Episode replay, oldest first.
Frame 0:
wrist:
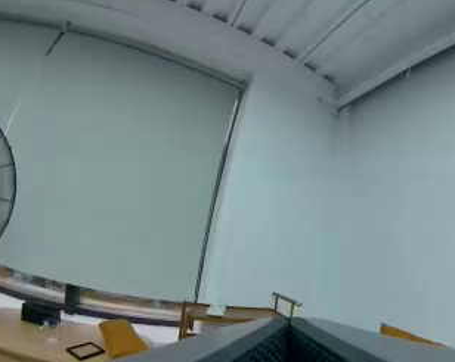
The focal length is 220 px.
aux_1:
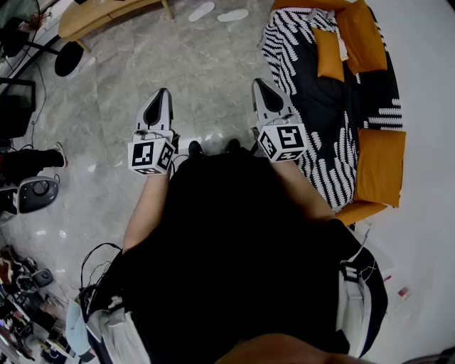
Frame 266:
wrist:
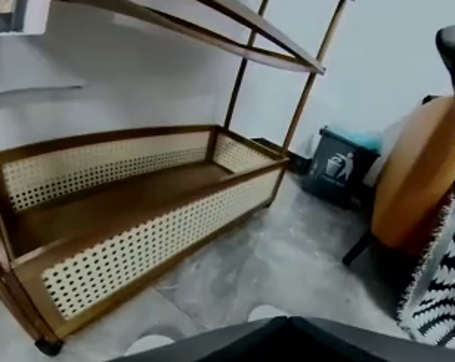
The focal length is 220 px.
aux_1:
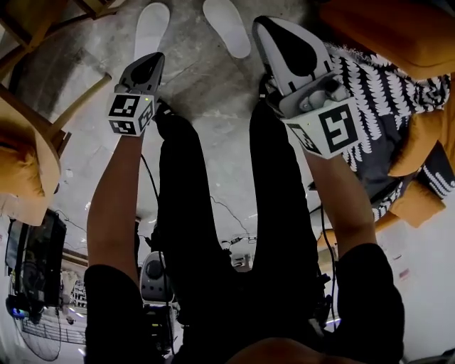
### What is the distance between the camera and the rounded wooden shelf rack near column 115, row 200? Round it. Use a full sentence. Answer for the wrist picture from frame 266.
In camera coordinates, the rounded wooden shelf rack near column 115, row 200 has a depth of 2 feet.

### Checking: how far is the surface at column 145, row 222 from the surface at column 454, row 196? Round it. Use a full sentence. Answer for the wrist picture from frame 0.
Taking depth into account, the surface at column 145, row 222 and the surface at column 454, row 196 are 7 feet apart.

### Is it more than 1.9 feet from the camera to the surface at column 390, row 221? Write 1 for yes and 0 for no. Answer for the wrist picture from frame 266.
0

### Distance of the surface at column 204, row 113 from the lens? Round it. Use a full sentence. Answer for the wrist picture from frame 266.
The range from the camera to the surface at column 204, row 113 is 3 feet.

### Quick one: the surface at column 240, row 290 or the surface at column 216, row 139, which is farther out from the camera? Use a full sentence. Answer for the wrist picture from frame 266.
Of the surface at column 216, row 139 and the surface at column 240, row 290, the more remote from the camera is the surface at column 216, row 139.

